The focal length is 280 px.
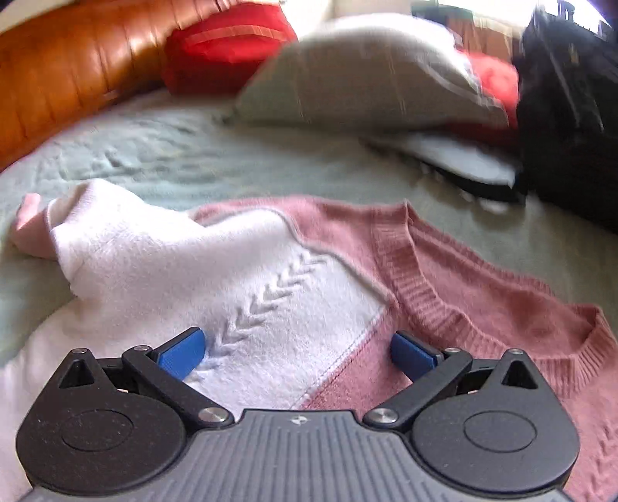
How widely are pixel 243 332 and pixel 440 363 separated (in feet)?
0.32

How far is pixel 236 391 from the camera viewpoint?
0.400 feet

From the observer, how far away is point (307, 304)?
158 millimetres

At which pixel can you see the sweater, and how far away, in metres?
(240, 270), 0.178 metres

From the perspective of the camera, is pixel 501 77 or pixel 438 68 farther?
pixel 501 77

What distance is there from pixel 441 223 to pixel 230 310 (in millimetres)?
182

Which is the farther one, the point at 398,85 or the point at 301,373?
the point at 398,85

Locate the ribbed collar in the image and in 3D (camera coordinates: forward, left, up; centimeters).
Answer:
(444, 309), at (15.0, -8.4, -2.6)

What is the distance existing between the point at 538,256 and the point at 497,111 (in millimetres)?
215

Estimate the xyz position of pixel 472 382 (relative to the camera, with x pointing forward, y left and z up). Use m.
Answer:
(0.078, -0.059, -0.040)

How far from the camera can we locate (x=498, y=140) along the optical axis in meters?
0.33

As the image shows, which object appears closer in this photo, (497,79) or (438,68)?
(438,68)

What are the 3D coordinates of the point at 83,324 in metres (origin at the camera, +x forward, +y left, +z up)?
(0.140, 0.135, -0.037)

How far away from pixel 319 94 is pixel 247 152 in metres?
0.15

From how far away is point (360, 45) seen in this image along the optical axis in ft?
1.16

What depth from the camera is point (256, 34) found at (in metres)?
0.71

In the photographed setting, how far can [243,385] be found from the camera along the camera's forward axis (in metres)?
0.12

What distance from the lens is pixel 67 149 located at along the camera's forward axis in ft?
1.63

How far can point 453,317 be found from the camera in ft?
0.47
